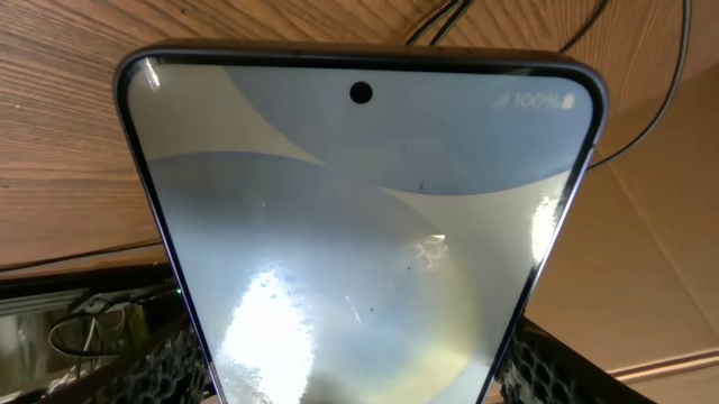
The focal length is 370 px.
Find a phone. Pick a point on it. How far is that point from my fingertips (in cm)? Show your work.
Where the fingertips would meet: at (356, 331), depth ≈ 9.5 cm
Phone: at (360, 247), depth ≈ 7.4 cm
Forward = object depth - fingertip depth = 7.4 - 9.5 = -2.1 cm
Right of the fingertips ≈ 0.1 cm
Down from the fingertips ≈ -2.5 cm
Distance = √(forward² + right² + down²) = √((-2.1)² + 0.1² + (-2.5)²) = 3.3 cm
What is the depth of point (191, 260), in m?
0.075
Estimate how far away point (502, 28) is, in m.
0.272
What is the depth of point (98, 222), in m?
0.302
